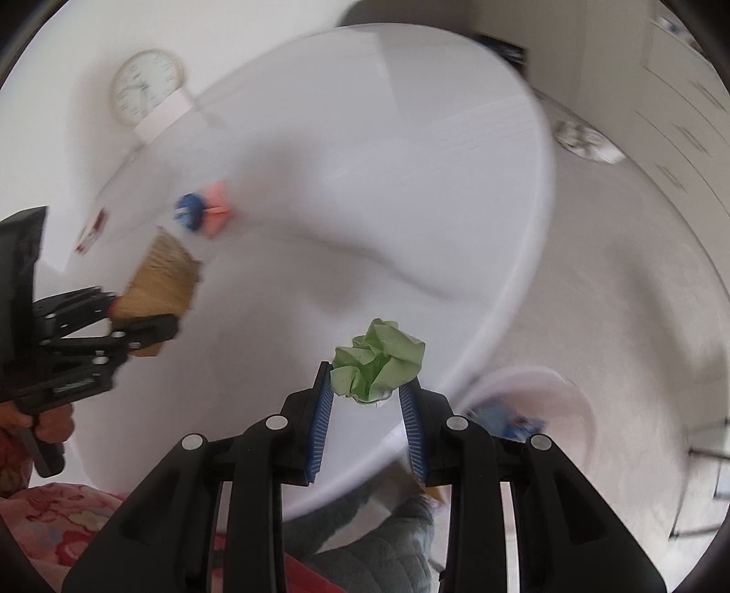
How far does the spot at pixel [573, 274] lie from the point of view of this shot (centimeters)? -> 83.7 cm
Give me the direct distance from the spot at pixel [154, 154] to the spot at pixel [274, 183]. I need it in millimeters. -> 535 mm
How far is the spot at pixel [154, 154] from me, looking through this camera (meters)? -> 0.482 m
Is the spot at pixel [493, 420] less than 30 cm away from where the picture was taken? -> no
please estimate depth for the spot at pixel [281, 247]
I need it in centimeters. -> 22.7 cm
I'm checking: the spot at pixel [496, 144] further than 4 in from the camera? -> yes
